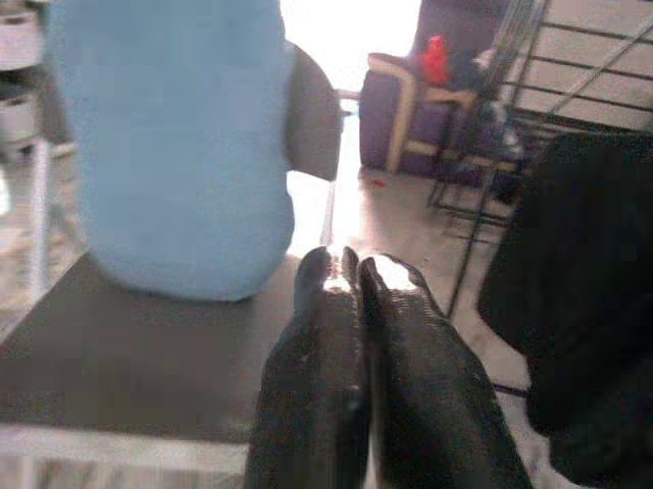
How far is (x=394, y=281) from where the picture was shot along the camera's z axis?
7.8 cm

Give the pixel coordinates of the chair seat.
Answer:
[122,346]

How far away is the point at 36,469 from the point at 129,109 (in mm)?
558

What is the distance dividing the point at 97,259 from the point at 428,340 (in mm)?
602

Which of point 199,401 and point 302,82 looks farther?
point 302,82

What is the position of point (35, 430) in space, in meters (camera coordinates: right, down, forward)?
(-0.304, 0.194, 0.428)

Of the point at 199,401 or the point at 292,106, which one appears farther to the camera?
the point at 292,106

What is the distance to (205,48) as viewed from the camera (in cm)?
48.9

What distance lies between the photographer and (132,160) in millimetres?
521

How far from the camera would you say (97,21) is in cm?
48.3

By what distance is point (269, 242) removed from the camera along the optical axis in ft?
1.845

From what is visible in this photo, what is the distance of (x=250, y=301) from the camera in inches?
24.05

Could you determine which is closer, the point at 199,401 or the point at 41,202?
the point at 199,401

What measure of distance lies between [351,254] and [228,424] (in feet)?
1.400

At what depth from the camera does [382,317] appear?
7.0 cm

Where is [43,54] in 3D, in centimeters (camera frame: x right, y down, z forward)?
(-34.4, -22.4, 50.0)

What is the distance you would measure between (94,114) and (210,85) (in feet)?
0.486

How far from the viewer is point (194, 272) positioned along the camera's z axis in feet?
1.856
